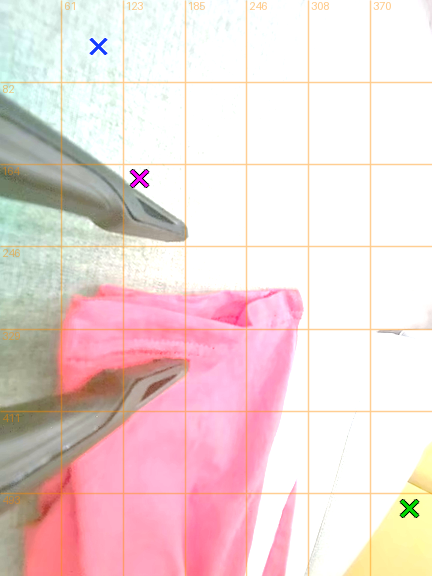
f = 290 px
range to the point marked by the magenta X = 103 mm
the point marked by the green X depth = 1092 mm
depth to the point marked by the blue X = 89 mm
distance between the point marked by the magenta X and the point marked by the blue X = 40 mm
